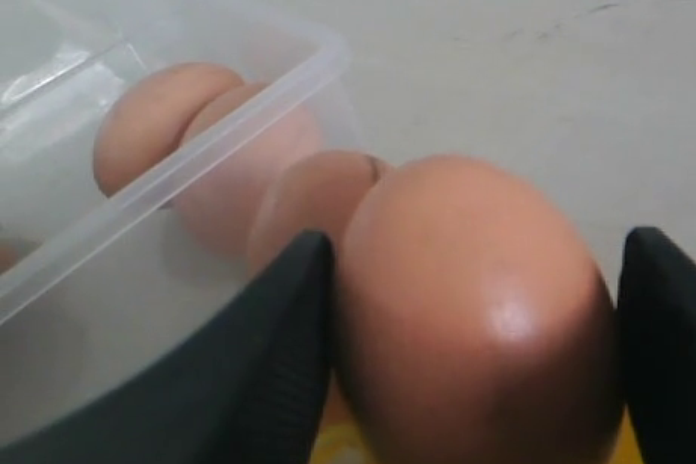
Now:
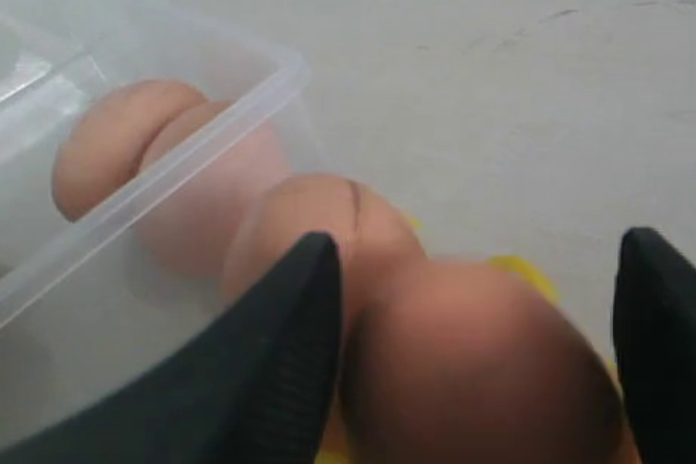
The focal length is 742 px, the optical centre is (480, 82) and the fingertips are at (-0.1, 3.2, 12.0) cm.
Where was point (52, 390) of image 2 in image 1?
[85, 363]
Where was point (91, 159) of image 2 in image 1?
[131, 137]
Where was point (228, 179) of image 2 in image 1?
[267, 158]
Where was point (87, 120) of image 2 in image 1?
[127, 100]
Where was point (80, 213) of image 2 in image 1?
[116, 190]
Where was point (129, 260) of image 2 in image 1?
[166, 234]
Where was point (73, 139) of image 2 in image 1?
[112, 118]
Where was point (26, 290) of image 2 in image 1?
[56, 267]
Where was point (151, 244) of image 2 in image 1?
[188, 219]
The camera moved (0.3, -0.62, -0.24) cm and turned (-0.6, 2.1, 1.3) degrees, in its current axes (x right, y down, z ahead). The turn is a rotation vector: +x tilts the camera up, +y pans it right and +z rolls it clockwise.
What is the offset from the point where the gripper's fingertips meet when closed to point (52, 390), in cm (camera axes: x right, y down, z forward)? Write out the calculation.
Match in image 1: (85, 363)
Lens distortion: small
Corrected for the turn = (85, 363) rotated by (0.6, -2.1, -1.3) degrees = (58, 369)
Disparity in y = 369 - 390 = -21 px
Pixels from centre = 369 - 82 = 287 px
Depth = (focal length * move down - pixels from centre * move ahead) / disparity = (742 * (-0.62) - 287 * (-0.24)) / (-21) = (-460.04 - (-68.88)) / (-21) = -391.16 / (-21) = 18.6 cm
Right of the camera ~ -10.6 cm
Down from the camera ~ 7.6 cm
Offset = (right, down, depth) - fingertips = (-10.6, 7.6, 18.6) - (-0.1, 3.2, 12.0) = (-10.5, 4.4, 6.6) cm
Between the fingers? no
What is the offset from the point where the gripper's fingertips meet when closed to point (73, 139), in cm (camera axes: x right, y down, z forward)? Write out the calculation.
Match in image 1: (112, 118)
Lens distortion: small
Corrected for the turn = (112, 118) rotated by (0.6, -2.1, -1.3) degrees = (79, 120)
Disparity in y = 120 - 139 = -19 px
Pixels from centre = 120 - 82 = 38 px
Depth = (focal length * move down - pixels from centre * move ahead) / disparity = (742 * (-0.62) - 38 * (-0.24)) / (-19) = (-460.04 - (-9.12)) / (-19) = -450.92 / (-19) = 23.7 cm
Right of the camera ~ -12.8 cm
Down from the camera ~ 1.8 cm
Offset = (right, down, depth) - fingertips = (-12.8, 1.8, 23.7) - (-0.1, 3.2, 12.0) = (-12.7, -1.4, 11.7) cm
Between the fingers? no
